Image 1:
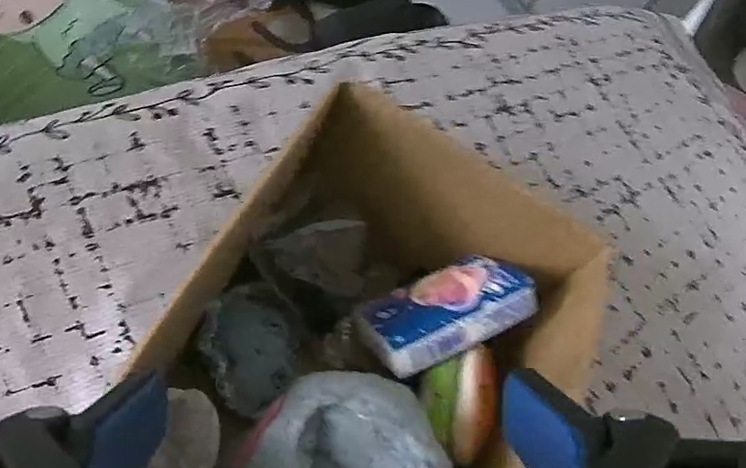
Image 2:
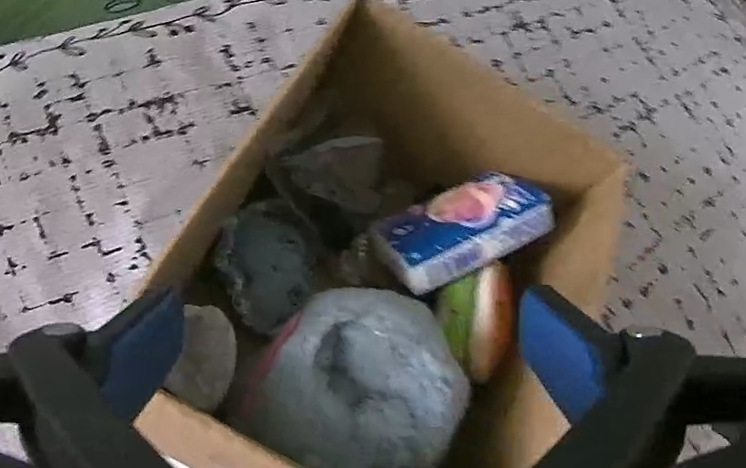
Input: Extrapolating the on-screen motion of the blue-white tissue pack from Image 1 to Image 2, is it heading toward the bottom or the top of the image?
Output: the top
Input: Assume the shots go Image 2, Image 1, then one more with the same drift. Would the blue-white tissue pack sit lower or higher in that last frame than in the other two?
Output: lower
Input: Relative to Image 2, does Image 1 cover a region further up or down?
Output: up
